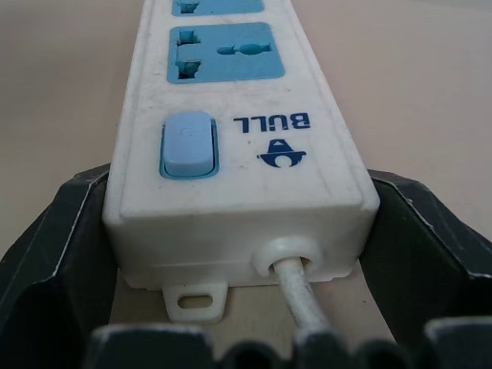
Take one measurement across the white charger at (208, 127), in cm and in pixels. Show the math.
Physical size ≈ 5.6 cm
Edge pixels: (123, 111), (360, 158)
Size in pixels = √((360 - 123)² + (158 - 111)²) = 242 px
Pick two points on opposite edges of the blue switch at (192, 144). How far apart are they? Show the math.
Physical size ≈ 1.1 cm
Edge pixels: (162, 144), (214, 144)
Size in pixels = 214 - 162 = 52 px
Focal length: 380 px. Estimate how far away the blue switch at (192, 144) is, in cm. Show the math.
Distance from the camera = focal length · physical size / size in pixels = 380 · 1.1 / 52 = 8.0 cm
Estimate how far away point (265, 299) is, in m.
0.097
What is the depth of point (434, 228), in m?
0.063
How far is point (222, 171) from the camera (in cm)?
7.8
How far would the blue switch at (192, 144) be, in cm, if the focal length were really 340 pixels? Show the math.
Distance from the camera = focal length · physical size / size in pixels = 340 · 1.1 / 52 = 7.2 cm
